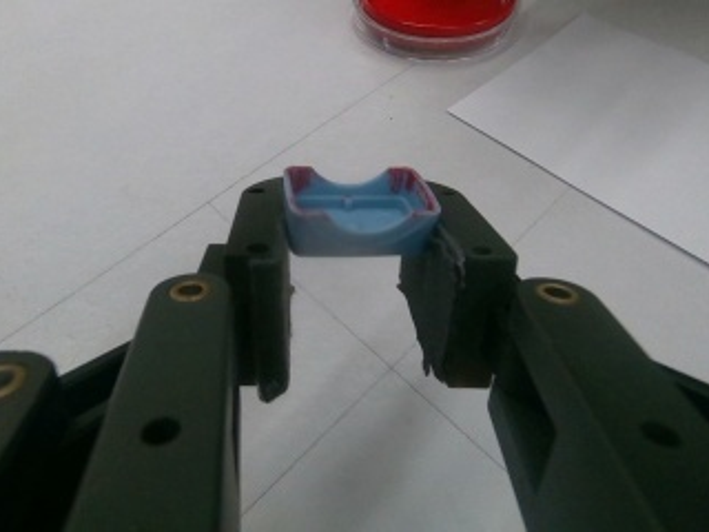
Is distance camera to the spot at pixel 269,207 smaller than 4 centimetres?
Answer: no
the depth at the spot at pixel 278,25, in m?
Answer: 0.246 metres
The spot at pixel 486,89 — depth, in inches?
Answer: 8.5 inches
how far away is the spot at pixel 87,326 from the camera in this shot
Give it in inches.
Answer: 5.8 inches
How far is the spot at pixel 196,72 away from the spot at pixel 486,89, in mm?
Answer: 134 millimetres
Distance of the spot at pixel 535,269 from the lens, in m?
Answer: 0.164 metres
